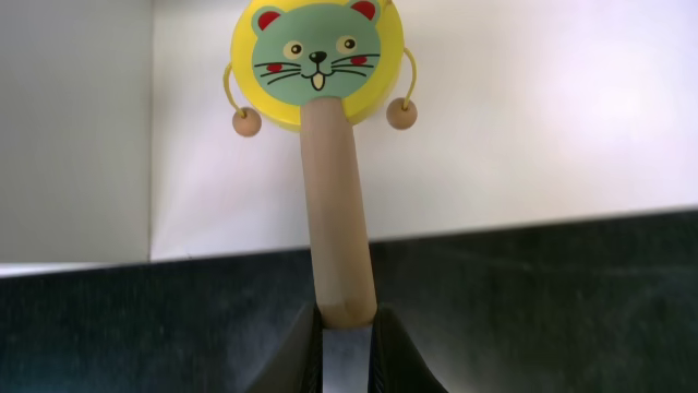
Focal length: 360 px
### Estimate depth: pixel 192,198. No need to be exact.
18 cm

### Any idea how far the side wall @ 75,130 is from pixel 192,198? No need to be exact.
6 cm

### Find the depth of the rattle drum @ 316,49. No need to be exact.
9 cm

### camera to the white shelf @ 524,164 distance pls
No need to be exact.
18 cm

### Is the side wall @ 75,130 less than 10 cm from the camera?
no

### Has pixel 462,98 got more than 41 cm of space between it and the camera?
no

